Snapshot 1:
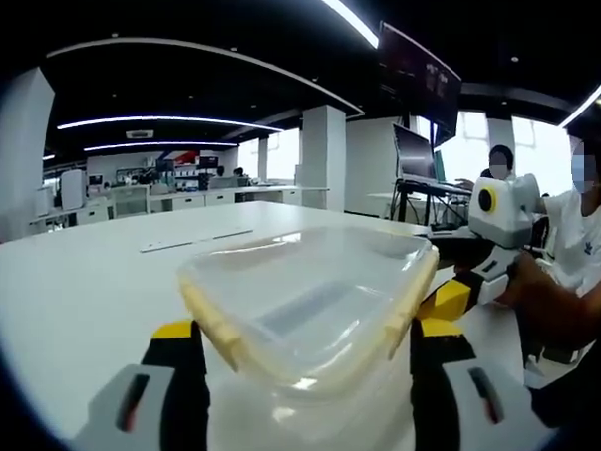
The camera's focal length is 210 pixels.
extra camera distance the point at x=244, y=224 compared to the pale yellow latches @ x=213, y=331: 567 mm.
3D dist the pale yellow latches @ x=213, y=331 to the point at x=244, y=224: 585 mm.
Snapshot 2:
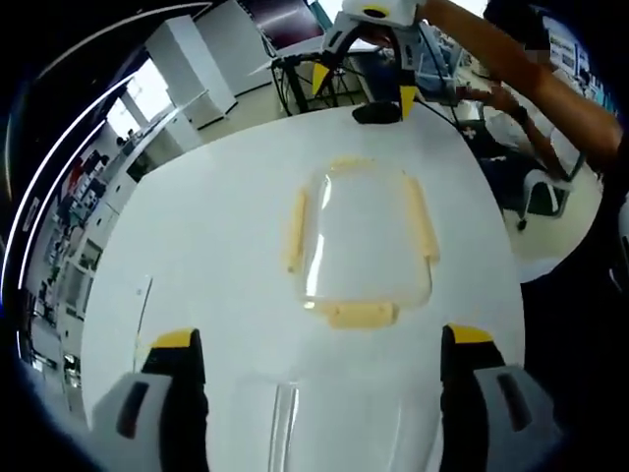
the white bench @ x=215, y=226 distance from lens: 315 mm.
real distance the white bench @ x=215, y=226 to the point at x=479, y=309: 381 mm.
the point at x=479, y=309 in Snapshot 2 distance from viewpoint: 151 mm.
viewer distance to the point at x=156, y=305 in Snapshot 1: 195 mm.
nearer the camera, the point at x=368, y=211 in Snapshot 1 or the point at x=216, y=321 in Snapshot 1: The point at x=216, y=321 in Snapshot 1.
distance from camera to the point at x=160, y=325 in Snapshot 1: 163 mm.
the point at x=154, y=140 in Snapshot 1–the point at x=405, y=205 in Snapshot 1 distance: 6684 mm.
